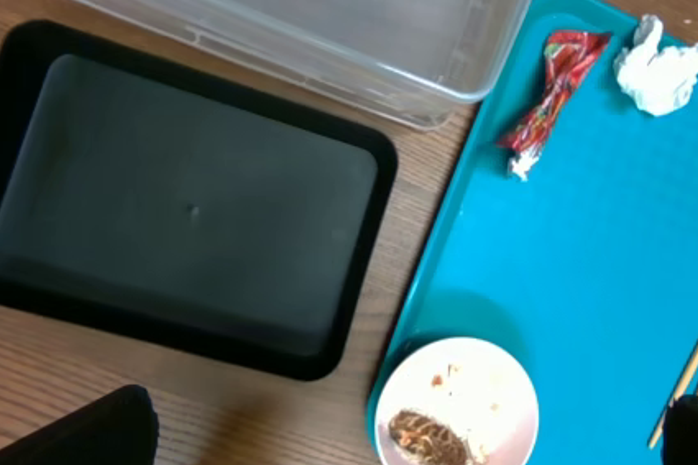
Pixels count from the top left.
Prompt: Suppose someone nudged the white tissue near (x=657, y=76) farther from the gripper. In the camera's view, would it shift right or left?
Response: right

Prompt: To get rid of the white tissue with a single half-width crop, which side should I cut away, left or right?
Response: right

